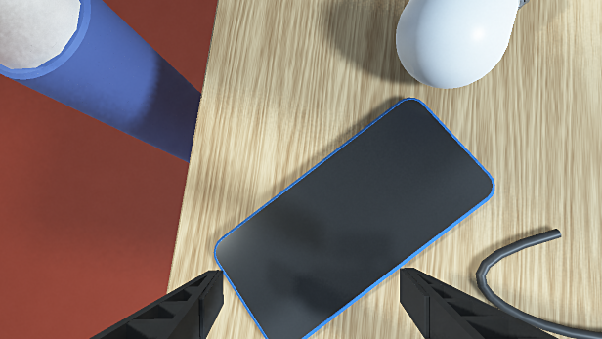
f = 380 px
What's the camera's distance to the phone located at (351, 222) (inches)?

8.6

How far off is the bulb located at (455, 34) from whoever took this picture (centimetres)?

18.3

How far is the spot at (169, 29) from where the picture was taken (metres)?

1.055

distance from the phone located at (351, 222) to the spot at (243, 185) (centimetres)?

7.3

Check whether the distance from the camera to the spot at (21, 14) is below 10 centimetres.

No

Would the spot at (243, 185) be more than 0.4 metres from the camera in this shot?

No

